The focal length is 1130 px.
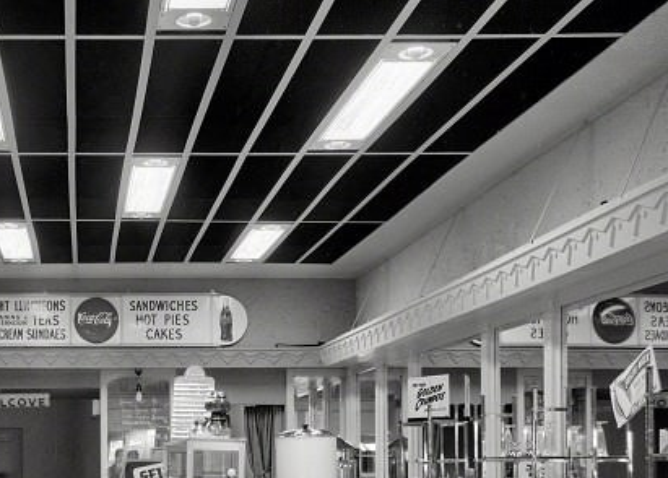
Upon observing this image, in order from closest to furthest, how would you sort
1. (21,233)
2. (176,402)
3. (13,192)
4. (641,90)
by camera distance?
(641,90)
(13,192)
(21,233)
(176,402)

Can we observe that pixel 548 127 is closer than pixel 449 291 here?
Yes

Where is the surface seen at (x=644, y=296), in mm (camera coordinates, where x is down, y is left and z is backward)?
(291, -1484, -5738)

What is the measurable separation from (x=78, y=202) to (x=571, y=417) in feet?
11.4

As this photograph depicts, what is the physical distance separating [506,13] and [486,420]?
12.5 ft

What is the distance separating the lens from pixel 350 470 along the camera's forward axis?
831 centimetres

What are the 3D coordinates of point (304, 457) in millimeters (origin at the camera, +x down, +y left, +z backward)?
(871, 115, -4492)

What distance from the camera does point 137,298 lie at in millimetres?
10722

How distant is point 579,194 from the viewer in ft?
20.9

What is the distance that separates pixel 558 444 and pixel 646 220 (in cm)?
196

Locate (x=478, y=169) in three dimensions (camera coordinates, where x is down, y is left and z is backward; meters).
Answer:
(-0.41, -0.87, -7.25)

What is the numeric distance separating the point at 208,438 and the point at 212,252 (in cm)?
244

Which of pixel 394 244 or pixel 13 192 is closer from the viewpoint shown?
pixel 13 192

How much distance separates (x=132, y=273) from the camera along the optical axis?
10.6 metres

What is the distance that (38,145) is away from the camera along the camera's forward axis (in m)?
6.26

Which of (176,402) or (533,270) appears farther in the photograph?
(176,402)

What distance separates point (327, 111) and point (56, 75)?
55.5 inches

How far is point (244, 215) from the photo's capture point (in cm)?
828

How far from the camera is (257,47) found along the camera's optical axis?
4.94 meters

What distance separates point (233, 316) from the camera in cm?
1106

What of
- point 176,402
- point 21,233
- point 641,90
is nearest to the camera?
point 641,90

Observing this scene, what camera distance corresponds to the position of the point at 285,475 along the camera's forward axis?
456 cm

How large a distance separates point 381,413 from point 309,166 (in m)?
3.93
